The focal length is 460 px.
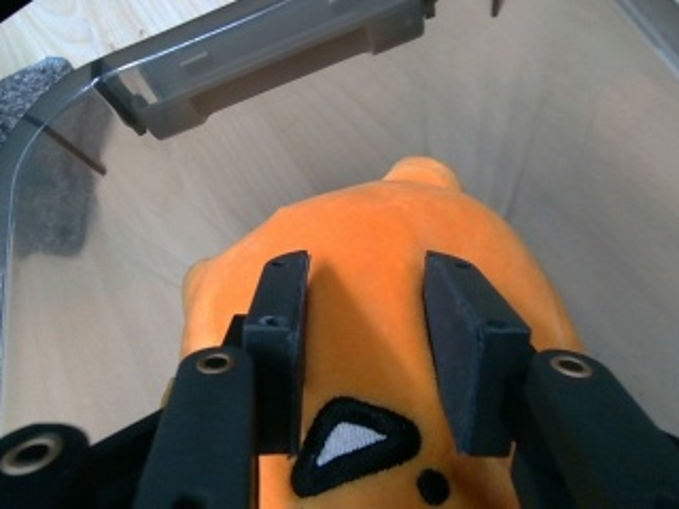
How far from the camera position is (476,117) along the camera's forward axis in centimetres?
24.5

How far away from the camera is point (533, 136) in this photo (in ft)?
0.767

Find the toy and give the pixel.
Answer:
[380,227]

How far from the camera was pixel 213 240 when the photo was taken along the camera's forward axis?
25.1 centimetres

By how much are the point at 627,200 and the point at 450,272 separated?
16.2 centimetres

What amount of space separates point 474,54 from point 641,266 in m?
0.142

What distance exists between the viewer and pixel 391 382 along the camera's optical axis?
0.302 ft

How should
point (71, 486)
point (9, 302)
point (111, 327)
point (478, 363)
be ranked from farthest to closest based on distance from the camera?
point (111, 327) > point (9, 302) > point (478, 363) > point (71, 486)

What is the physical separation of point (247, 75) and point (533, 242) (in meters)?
0.147

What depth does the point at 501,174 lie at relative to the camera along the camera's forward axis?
23.0 cm

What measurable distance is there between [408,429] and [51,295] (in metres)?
0.252

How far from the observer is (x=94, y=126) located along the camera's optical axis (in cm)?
13.3

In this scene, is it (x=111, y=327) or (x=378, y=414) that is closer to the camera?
(x=378, y=414)

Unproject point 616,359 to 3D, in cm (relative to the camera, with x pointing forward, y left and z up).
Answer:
(19.0, -11.1, -4.2)

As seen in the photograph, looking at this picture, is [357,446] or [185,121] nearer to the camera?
[357,446]

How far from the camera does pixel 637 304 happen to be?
196 mm

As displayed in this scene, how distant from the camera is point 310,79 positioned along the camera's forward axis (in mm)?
278

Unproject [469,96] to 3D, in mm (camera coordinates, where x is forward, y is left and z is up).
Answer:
(251, -70, 85)
